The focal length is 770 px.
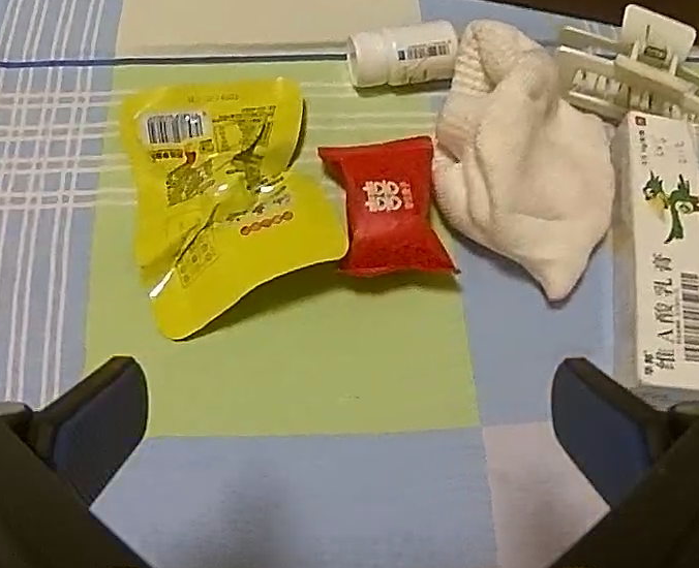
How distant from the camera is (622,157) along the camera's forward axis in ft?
1.043

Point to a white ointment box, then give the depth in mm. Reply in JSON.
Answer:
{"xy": [676, 251], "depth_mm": 293}

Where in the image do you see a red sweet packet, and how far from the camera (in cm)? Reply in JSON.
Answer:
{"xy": [393, 206], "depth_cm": 29.3}

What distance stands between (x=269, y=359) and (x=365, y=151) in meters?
0.093

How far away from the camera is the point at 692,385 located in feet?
0.887

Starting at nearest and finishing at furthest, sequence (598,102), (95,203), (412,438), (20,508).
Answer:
1. (20,508)
2. (412,438)
3. (95,203)
4. (598,102)

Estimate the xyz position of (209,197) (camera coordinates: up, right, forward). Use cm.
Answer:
(3.3, -5.4, 29.2)

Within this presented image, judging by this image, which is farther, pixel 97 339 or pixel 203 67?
pixel 203 67

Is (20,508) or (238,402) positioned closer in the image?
(20,508)

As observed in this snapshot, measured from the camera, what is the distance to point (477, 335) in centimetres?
30.2

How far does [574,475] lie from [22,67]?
30.1 cm

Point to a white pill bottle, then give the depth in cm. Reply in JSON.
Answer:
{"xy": [401, 52], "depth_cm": 32.6}

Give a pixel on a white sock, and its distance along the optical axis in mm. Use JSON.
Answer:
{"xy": [522, 169], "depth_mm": 283}

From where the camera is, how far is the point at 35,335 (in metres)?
0.286

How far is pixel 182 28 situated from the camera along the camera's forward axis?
0.346 meters

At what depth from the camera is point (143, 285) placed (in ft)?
0.979

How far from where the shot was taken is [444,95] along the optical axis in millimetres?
346

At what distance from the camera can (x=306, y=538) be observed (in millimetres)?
266

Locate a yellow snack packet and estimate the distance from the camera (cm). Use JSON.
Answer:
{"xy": [222, 200], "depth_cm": 29.2}

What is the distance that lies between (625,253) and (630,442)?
20.8cm

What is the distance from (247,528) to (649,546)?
0.216 metres

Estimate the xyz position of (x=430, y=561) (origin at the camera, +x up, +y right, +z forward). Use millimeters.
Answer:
(-101, 29, 266)
